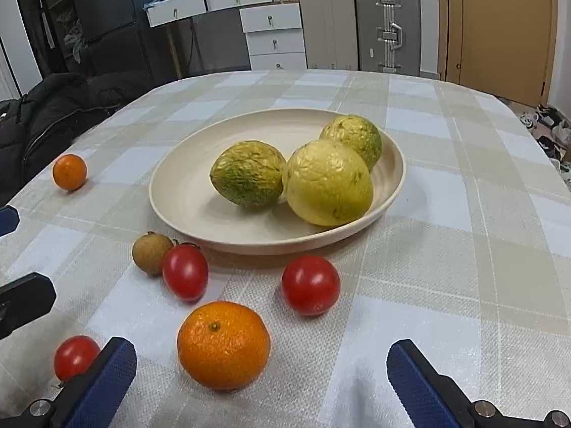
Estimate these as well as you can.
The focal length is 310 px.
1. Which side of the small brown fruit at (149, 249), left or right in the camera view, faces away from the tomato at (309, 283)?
Left.
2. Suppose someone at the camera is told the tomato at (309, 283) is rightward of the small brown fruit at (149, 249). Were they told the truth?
Yes.
